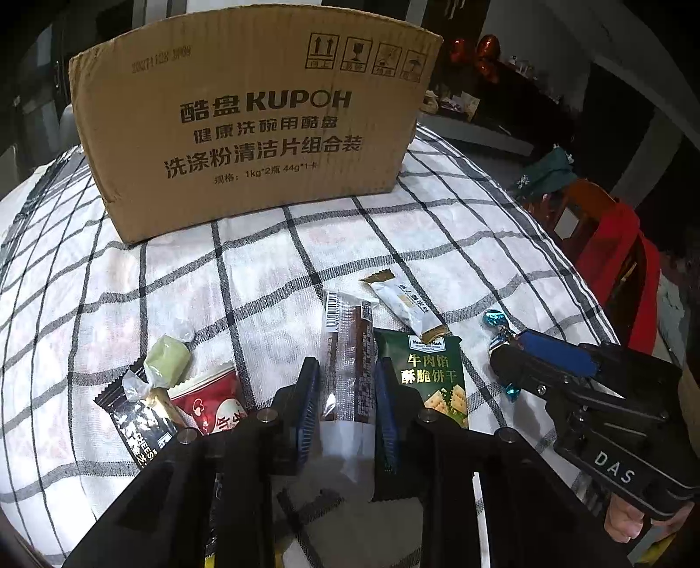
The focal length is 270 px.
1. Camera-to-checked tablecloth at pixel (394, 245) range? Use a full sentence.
The range from the camera to the checked tablecloth at pixel (394, 245) is 19.1 centimetres.
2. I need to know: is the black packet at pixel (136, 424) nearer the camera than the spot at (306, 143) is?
Yes.
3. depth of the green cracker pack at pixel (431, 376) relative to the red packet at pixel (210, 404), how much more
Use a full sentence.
Relative to the camera, the green cracker pack at pixel (431, 376) is deeper than the red packet at pixel (210, 404) by 3.0 centimetres.
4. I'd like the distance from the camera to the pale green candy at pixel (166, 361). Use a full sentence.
Looking through the camera, the pale green candy at pixel (166, 361) is about 10.5 centimetres away.
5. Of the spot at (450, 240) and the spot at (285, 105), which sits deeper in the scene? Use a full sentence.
In terms of distance to the camera, between the spot at (450, 240) and the spot at (285, 105) the larger belongs to the spot at (450, 240).
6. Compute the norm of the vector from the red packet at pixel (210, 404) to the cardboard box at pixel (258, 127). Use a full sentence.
Measured in 3D, the distance from the red packet at pixel (210, 404) to the cardboard box at pixel (258, 127) is 15.0 centimetres.
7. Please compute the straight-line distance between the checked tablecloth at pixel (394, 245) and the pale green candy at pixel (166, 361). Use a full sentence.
A string stretched from the checked tablecloth at pixel (394, 245) to the pale green candy at pixel (166, 361) would measure 16.3 centimetres.
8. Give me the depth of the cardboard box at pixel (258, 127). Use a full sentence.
The distance from the camera to the cardboard box at pixel (258, 127) is 13.1 centimetres.
